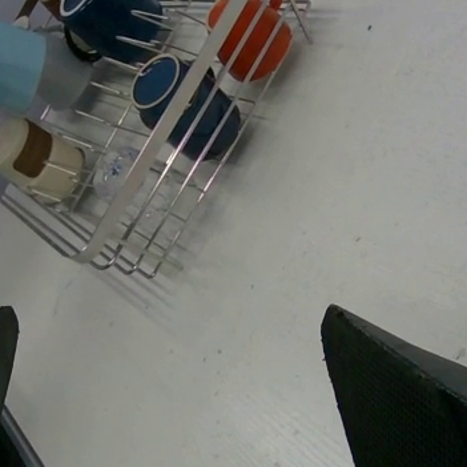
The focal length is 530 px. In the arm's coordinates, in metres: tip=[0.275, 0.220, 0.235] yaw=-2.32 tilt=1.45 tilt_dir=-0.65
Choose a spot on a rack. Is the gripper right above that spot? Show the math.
Rack: at (185, 88)
Going straight down, the gripper lands at: (429, 425)
Gap right in the picture ~ -0.077 m
Gap up in the picture ~ 0.227 m
Picture right, in the arm's axes = (cos(yaw), sin(yaw)) = (cos(-2.32), sin(-2.32)) = (-0.681, -0.732)
Picture up, in the arm's axes = (-sin(yaw), cos(yaw)) = (0.732, -0.681)
Move = gap right * picture right + gap up * picture up = -0.077 * (-0.681, -0.732) + 0.227 * (0.732, -0.681) = (0.219, -0.098) m
New position = tip + move = (0.275, 0.220) + (0.219, -0.098) = (0.494, 0.122) m
Length of the move = sqrt(0.219**2 + (-0.098)**2) = 0.240 m
Lined up (within 0.02 m)? 0.240 >= 0.02, so no
